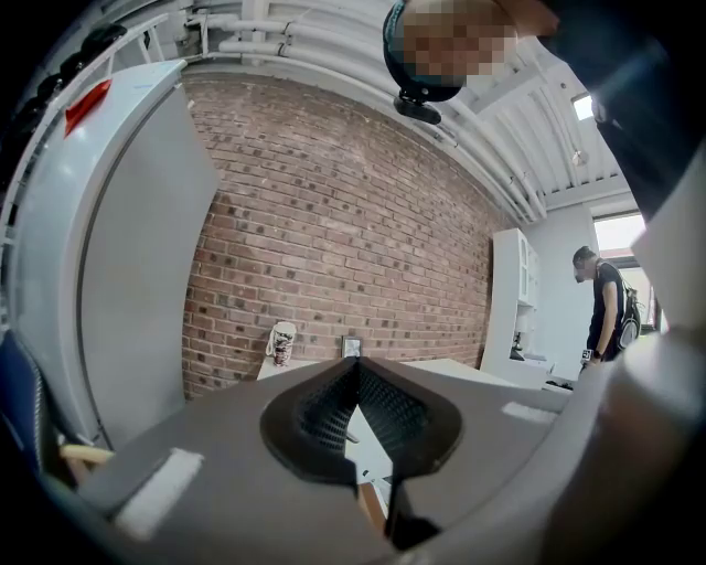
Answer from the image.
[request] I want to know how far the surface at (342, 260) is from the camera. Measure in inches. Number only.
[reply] 31.9
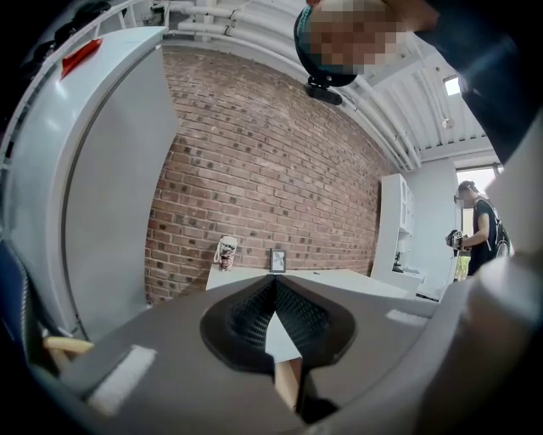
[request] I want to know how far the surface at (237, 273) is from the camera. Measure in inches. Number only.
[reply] 25.4
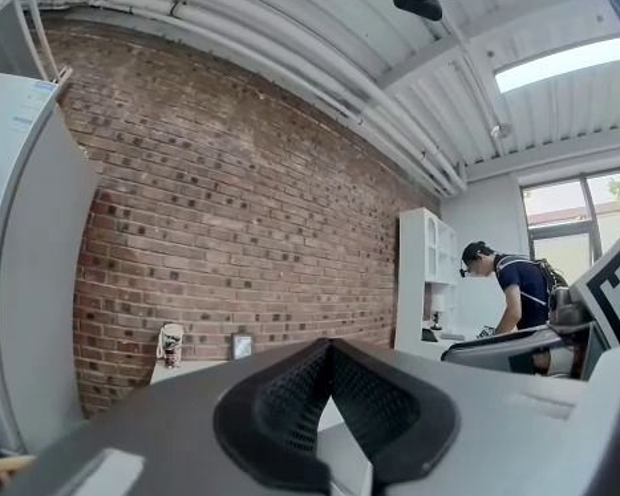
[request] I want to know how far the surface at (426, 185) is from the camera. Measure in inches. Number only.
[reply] 90.4
